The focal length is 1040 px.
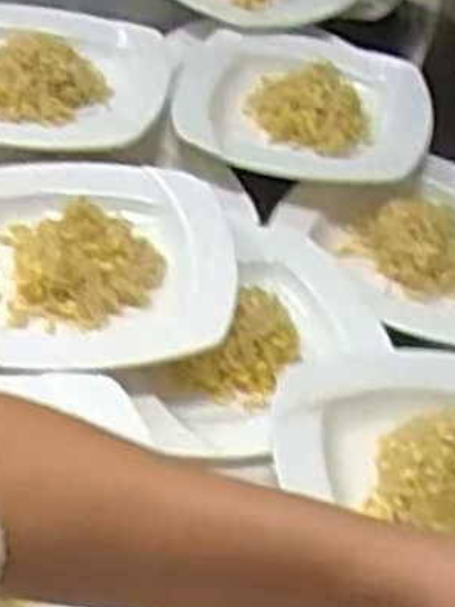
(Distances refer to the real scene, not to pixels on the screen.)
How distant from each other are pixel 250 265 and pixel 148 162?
111mm

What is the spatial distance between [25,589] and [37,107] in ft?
1.582

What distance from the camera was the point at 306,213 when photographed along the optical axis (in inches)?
32.12

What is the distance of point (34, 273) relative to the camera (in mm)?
676

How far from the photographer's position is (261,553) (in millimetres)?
375

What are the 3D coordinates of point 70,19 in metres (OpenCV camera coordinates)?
(-0.130, -0.232, 0.909)

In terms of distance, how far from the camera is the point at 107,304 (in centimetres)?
67.9

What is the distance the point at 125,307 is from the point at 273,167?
0.622 ft

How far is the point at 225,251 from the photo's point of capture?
2.362 ft

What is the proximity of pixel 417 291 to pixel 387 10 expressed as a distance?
13.75 inches

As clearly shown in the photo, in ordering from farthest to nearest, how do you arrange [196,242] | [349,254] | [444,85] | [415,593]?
[444,85] > [349,254] > [196,242] > [415,593]

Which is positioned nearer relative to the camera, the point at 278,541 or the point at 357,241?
the point at 278,541

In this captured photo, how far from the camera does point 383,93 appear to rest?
89.5 cm

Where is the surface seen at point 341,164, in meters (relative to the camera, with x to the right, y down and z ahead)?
(0.088, -0.106, 0.826)

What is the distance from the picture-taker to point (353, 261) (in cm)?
80.3

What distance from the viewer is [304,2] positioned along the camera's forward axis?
101.4cm

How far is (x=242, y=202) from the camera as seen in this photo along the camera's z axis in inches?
31.66

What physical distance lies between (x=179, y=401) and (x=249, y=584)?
290mm

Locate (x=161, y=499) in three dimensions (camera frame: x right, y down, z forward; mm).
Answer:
(-25, 72, 380)

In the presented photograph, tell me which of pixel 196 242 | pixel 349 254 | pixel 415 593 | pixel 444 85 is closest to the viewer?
pixel 415 593

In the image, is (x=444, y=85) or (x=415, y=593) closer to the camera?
(x=415, y=593)

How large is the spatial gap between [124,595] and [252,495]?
0.212 feet

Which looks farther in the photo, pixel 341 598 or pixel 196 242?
pixel 196 242
